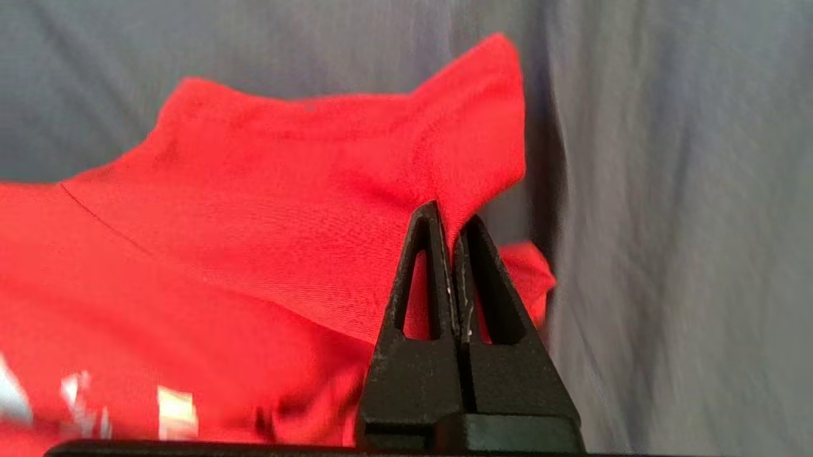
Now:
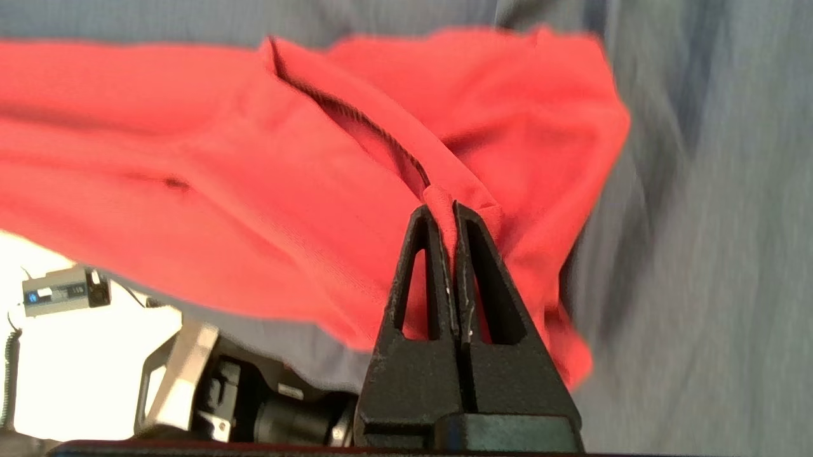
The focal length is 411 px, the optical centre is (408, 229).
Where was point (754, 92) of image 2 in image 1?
[696, 414]
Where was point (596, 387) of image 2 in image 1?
out of view
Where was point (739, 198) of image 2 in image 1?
out of view
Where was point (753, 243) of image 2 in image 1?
out of view
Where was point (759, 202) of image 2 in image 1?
out of view
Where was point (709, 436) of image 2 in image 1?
out of view
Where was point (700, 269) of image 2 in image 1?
out of view
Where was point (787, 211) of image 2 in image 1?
out of view
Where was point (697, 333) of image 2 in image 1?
out of view
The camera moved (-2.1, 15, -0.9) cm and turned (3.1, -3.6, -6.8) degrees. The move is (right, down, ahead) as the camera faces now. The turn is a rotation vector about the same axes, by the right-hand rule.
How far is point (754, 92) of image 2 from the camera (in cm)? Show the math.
Same point in image 1: (696, 414)
Lens distortion: small
Without the rotation = (696, 414) rotated by (-3.1, 3.6, 6.8) degrees = (718, 488)
Disparity in y = 488 - 92 = 396 px
Pixels from centre = 488 - 229 = 259 px
Depth = (focal length · move down - pixels from centre · move ahead) / disparity = (411 · 15 - 259 · (-0.9)) / 396 = (6165 - (-233.1)) / 396 = 6398.1 / 396 = 16.2 cm
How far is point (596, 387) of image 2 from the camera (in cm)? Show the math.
Same point in image 1: out of view, so can't triangulate
Estimated depth ≈ 18.7 cm
